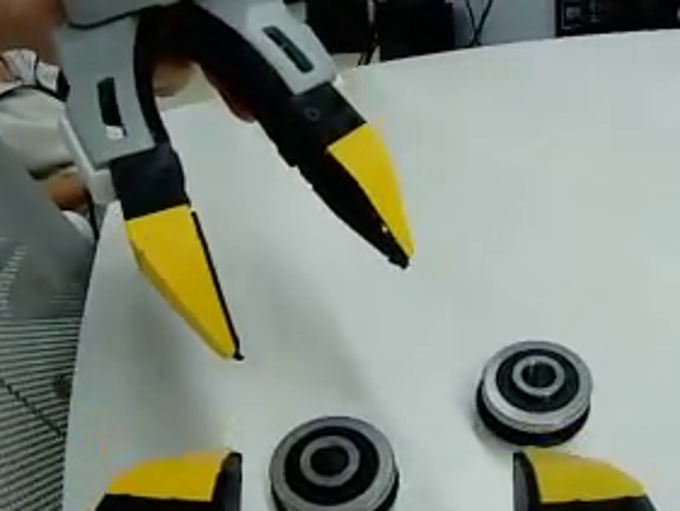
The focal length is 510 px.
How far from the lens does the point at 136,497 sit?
82mm

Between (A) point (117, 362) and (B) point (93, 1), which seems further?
(A) point (117, 362)

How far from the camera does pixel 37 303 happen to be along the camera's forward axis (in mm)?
256

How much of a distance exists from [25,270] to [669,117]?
0.522m

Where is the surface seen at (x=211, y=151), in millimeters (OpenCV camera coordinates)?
(-115, -91, 440)

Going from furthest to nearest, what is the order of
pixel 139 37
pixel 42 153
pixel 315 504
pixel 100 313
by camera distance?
pixel 42 153, pixel 100 313, pixel 139 37, pixel 315 504

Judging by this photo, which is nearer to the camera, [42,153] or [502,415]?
[502,415]

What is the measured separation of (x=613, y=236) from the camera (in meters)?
0.262

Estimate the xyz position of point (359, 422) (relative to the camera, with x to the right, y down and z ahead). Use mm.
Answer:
(6, 57, 169)

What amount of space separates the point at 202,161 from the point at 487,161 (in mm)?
237

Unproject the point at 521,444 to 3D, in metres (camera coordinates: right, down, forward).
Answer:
(0.063, 0.067, 0.164)

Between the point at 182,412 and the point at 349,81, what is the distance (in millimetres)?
458

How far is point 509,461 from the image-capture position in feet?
0.537

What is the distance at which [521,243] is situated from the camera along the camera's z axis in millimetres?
270

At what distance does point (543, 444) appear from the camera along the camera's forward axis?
0.534 ft

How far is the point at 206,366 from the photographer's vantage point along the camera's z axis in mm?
224

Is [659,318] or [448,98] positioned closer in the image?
[659,318]

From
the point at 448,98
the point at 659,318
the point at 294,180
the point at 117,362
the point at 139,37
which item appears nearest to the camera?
the point at 139,37

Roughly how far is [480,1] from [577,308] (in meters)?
2.175

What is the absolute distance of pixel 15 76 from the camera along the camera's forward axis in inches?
32.25

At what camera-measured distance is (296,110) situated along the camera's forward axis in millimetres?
169

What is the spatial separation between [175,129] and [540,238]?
390 millimetres

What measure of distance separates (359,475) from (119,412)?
4.57 inches
